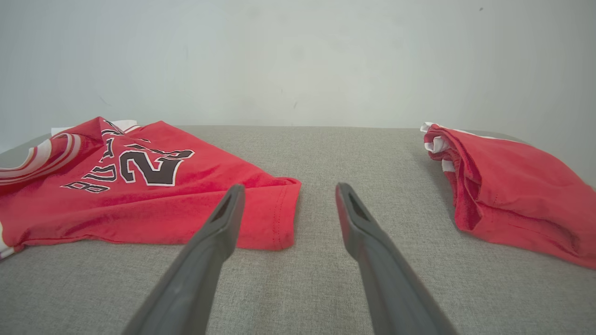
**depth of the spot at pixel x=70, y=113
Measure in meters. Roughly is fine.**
0.69 m

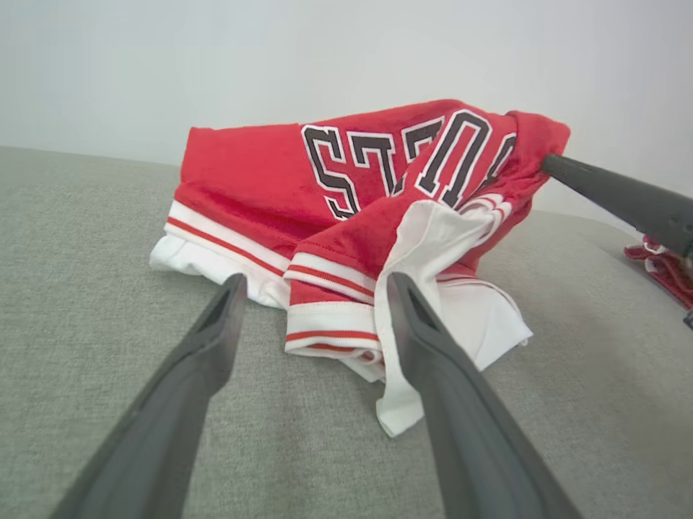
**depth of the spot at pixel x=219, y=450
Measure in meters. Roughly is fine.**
0.14 m

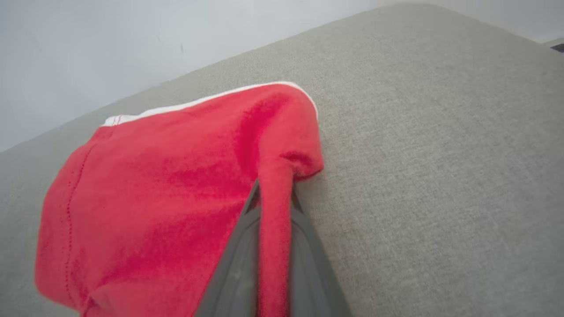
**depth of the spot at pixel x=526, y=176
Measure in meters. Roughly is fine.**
0.11 m

